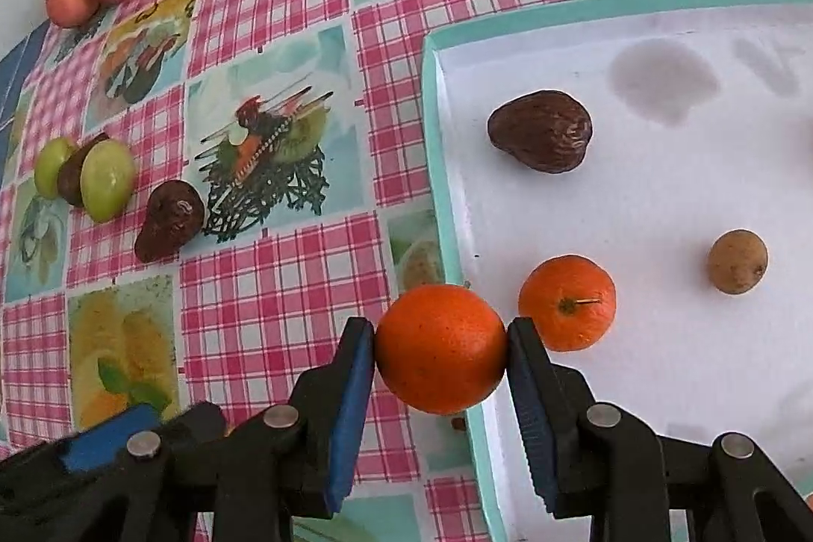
Prompt: ok so the white tray at pixel [713, 95] and the tan round fruit at pixel [737, 260], which one is further away from the camera in this shot
Format: JSON
Response: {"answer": "white tray"}

Prompt: To pick up the orange at pixel [439, 341], how wide is it across? Report lengths in millimetres. Format: JSON
Response: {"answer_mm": 34}

Prompt: How far apart are the white tray at pixel [713, 95] and the tan round fruit at pixel [737, 260] in real space, point to point? Report lengths in millimetres. Format: JSON
Response: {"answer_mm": 91}

